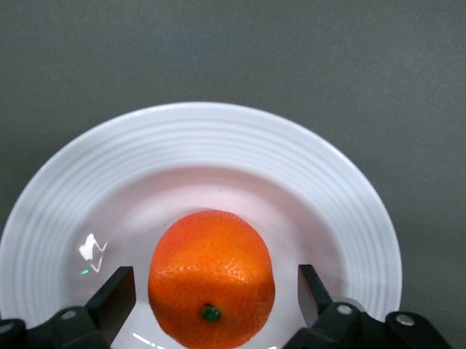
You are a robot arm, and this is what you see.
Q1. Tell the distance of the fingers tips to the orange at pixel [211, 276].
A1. Around 1.7 inches.

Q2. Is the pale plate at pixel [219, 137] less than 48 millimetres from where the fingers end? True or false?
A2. False.

